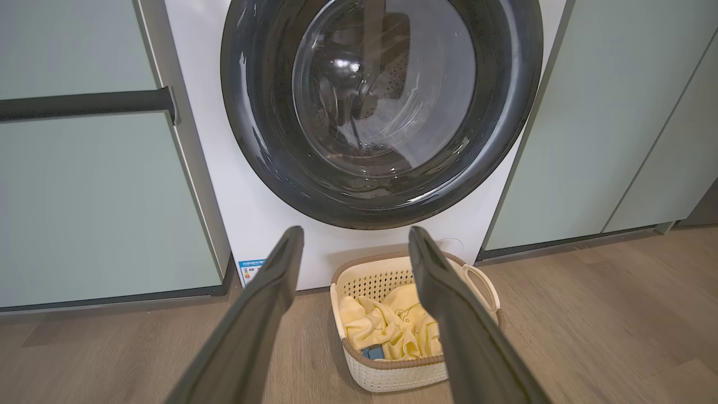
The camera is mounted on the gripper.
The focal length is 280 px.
Q1. If you measured straight from the spot at pixel (626, 305) to the spot at pixel (148, 196) with a ruler, what would you get?
A1. About 111.3 cm.

Q2. Could you estimate how far the spot at pixel (626, 305) is from the camera?
A2. About 68.5 cm.

Q3. what is the distance from camera to the spot at pixel (607, 132) minus the distance to the spot at pixel (249, 198)
A3. About 9.9 cm.

Q4. Is the spot at pixel (606, 206) nearer to the camera than the spot at pixel (148, 196), or the other way round?
A4. The spot at pixel (148, 196).

Q5. Compute the norm of the vector from the spot at pixel (607, 132) to the spot at pixel (249, 18).
A5. About 74.9 cm.

Q6. Along the viewing direction, how far away is the spot at pixel (249, 18)?
A6. About 34.2 cm.

Q7. Depth reading at the spot at pixel (173, 284)?
A7. About 57.4 cm.

Q8. Let me check the distance from the spot at pixel (173, 284) to the spot at pixel (606, 206).
A8. About 110.4 cm.

